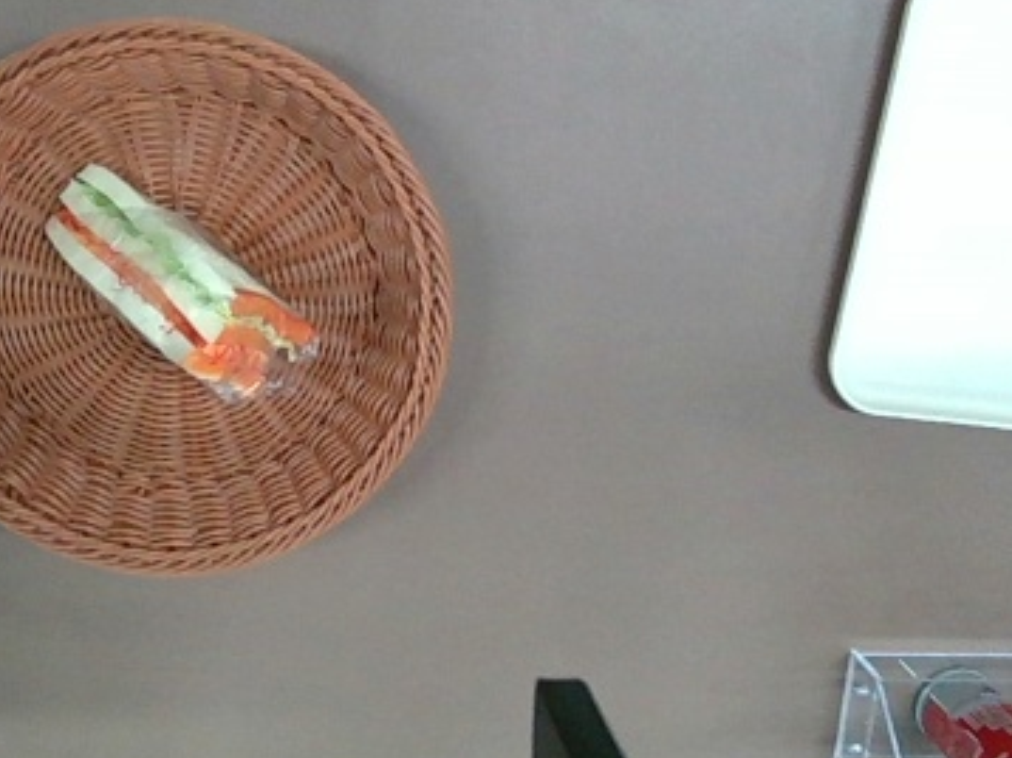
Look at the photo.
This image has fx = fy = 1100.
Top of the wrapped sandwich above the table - 9 centimetres.
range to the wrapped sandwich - 53 centimetres.
